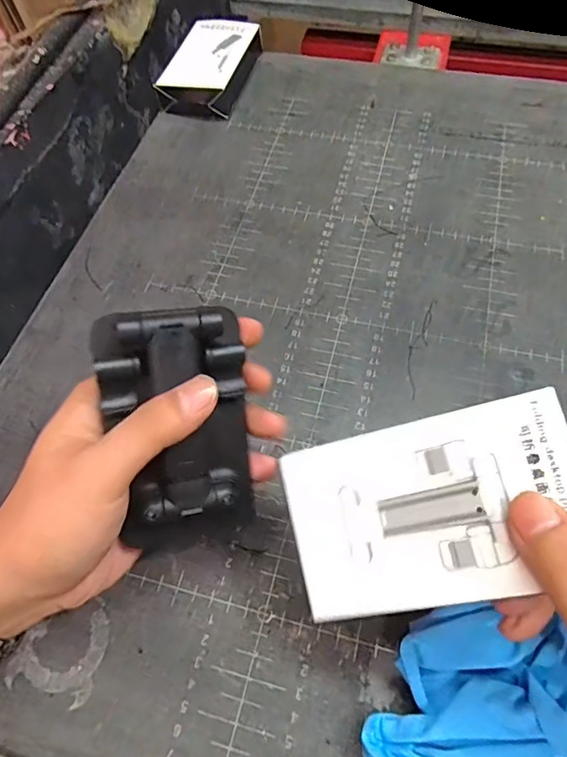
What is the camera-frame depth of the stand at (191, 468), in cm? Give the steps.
Edges: (155, 310), (190, 544)
Physical size across the line of sight ≈ 10.6 cm
Size in the image = sqrt((190 - 155)^2 + (544 - 310)^2) = 237 px
Focal length ≈ 510 px
Distance from the camera = focal length * physical size / size in the image = 510 * 10.6 / 237 = 22.8 cm
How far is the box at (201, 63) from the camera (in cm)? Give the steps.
Edges: (234, 18), (184, 116)
Physical size across the line of sight ≈ 10.8 cm
Size in the image = sqrt((234 - 184)^2 + (116 - 18)^2) = 110 px
Distance from the camera = focal length * physical size / size in the image = 510 * 10.8 / 110 = 50.1 cm
